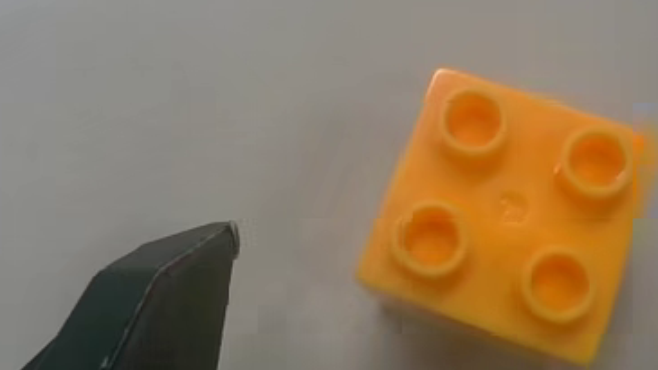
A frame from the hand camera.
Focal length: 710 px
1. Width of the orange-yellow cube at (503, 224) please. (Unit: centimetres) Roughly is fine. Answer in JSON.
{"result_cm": 3}
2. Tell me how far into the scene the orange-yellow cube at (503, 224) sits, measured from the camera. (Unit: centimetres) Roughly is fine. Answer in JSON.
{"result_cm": 10}
